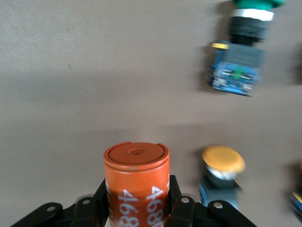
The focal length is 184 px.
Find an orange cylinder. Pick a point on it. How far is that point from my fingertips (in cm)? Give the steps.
Where the fingertips would meet: at (140, 184), depth: about 16.4 cm
Orange cylinder: at (137, 181), depth: about 10.9 cm
Ahead = object depth - fingertip depth = 10.9 - 16.4 = -5.5 cm
Right of the fingertips: about 0.1 cm
Down from the fingertips: about -2.3 cm
Distance = sqrt(ahead^2 + right^2 + down^2) = sqrt((-5.5)^2 + 0.1^2 + (-2.3)^2) = 6.0 cm
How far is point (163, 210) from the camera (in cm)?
12.4
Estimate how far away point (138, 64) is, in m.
0.177
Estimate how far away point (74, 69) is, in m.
0.178
